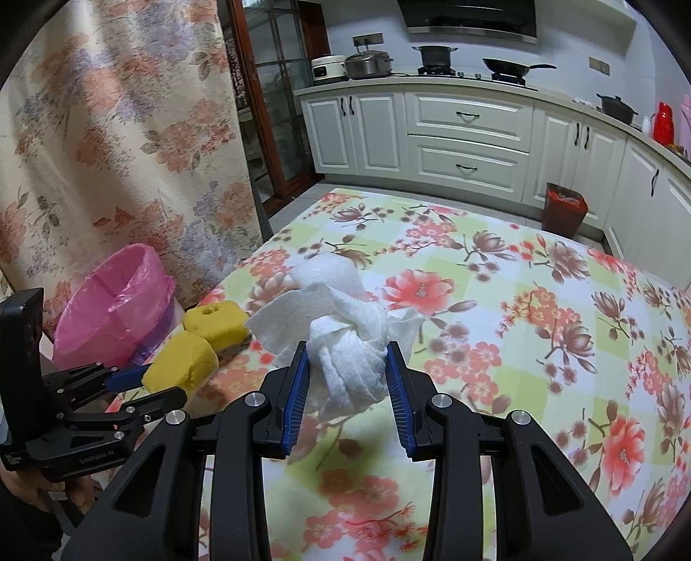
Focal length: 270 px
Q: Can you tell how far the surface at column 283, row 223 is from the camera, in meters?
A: Approximately 1.666 m.
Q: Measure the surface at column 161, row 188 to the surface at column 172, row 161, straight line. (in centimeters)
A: Approximately 6.7 cm.
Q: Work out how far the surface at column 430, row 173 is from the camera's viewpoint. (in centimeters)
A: Approximately 147.8 cm.
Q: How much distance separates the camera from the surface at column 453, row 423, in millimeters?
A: Approximately 64 mm.
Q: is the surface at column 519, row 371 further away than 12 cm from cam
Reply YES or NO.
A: YES.
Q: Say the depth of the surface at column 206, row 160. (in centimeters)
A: Approximately 49.0 cm.
